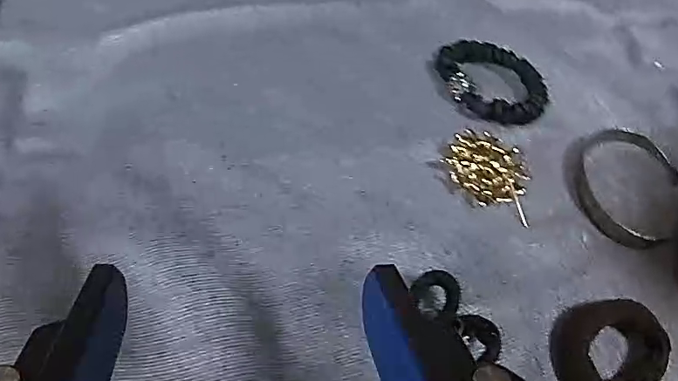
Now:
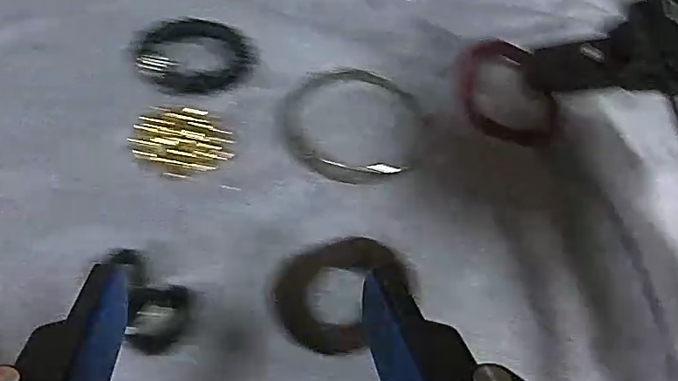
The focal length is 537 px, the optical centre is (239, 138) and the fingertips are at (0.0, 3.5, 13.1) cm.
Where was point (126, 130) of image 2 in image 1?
[433, 145]
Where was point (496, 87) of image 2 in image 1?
out of view
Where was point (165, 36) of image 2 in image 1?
[466, 56]
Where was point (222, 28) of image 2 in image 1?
[517, 60]
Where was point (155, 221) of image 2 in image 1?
[459, 245]
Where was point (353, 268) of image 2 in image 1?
[622, 330]
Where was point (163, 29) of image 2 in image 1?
[465, 48]
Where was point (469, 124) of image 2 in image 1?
out of view
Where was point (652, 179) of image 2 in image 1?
out of view
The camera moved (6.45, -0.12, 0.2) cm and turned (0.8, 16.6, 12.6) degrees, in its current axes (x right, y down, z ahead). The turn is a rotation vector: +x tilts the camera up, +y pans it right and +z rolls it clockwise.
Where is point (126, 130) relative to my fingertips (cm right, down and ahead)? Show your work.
Same point in image 1: (433, 145)
Lens distortion: small
Without the rotation = (433, 145) rotated by (-0.8, -16.6, -12.6) degrees = (269, 128)
Disparity in x = 269 - 126 = 143 px
Pixels from centre = 269 - 239 = 30 px
Depth = (focal length * move right - pixels from centre * move ahead) / disparity = (537 * 6.45 - 30 * 0.2) / 143 = (3463.65 - 6) / 143 = 3457.65 / 143 = 24.2 cm
Right of the camera = (x - centre x) * depth / focal length = (126 - 239) * 24.2 / 537 = -5.1 cm
Down from the camera = (y - centre y) * depth / focal length = (130 - 138) * 24.2 / 537 = -0.4 cm
From the fingertips = (right, down, depth) - fingertips = (-5.1, -0.4, 24.2) - (0.0, 3.5, 13.1) = (-5.1, -3.9, 11.1) cm
Would the fingertips close on that exact spot? no
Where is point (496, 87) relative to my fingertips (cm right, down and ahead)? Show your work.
Same point in image 1: out of view, so can't triangulate
Depth by eye ~ 20.3 cm
Right of the camera ~ 10.6 cm
Down from the camera ~ -2.1 cm
From the fingertips = (right, down, depth) - fingertips = (10.6, -2.1, 20.3) - (0.0, 3.5, 13.1) = (10.6, -5.6, 7.2) cm
Would the fingertips close on that exact spot? no
